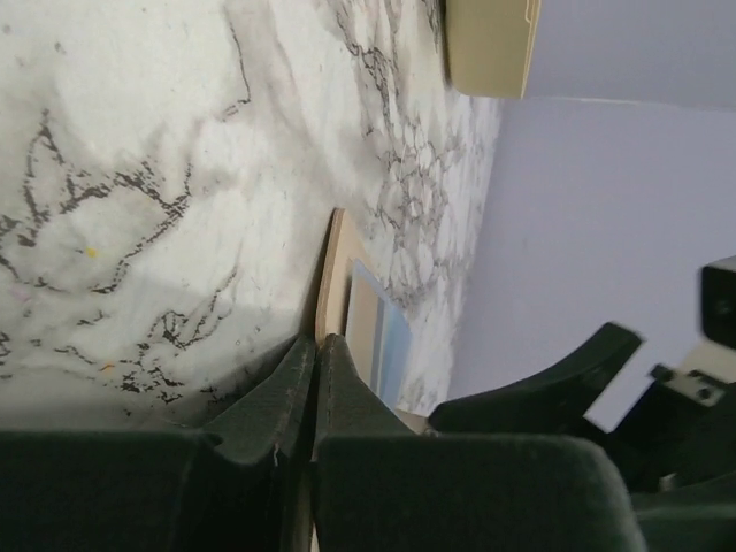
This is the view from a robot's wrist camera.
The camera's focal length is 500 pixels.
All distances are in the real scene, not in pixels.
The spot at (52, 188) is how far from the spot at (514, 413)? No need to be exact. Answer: ~23cm
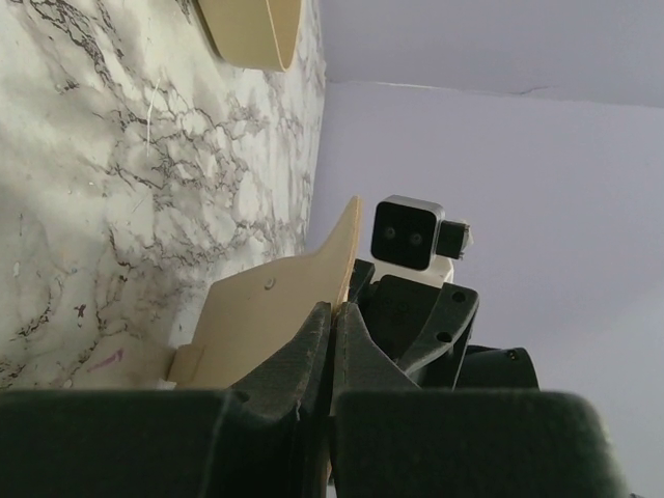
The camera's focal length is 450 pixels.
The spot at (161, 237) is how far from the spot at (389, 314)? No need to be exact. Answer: ~13cm
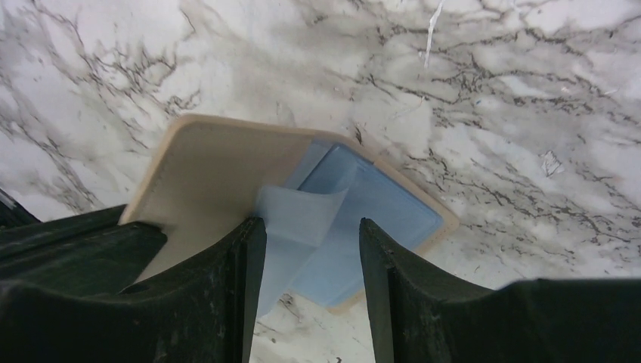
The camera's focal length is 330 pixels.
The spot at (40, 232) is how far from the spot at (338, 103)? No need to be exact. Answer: ~14cm
